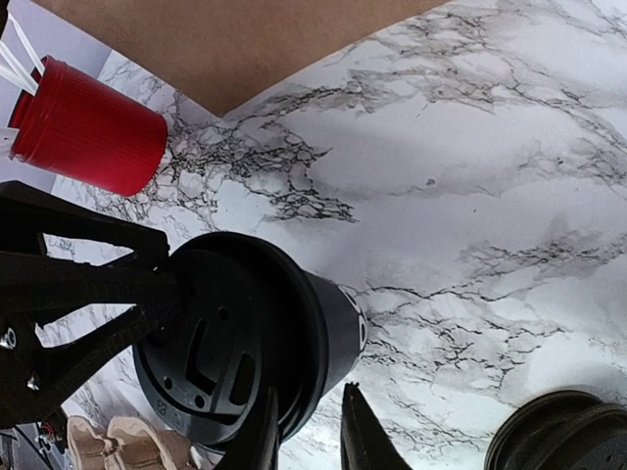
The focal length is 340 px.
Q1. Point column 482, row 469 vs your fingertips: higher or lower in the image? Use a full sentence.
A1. In the image, point column 482, row 469 appears lower than the fingertips.

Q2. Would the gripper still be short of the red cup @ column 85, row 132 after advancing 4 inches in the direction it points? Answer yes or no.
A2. Yes.

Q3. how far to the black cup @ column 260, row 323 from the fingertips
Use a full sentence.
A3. The black cup @ column 260, row 323 lies roughly 1 inch from the fingertips.

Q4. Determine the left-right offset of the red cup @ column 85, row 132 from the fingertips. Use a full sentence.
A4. The horizontal offset in the image from the tool tip to the red cup @ column 85, row 132 is 8 inches to the left.

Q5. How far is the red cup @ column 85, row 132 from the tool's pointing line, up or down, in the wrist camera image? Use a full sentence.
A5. The tool-frame vertical offset from the gripper line to the red cup @ column 85, row 132 comes out to 2 inches up.

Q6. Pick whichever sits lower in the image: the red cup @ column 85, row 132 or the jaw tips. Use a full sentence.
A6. The jaw tips are lower in the image.

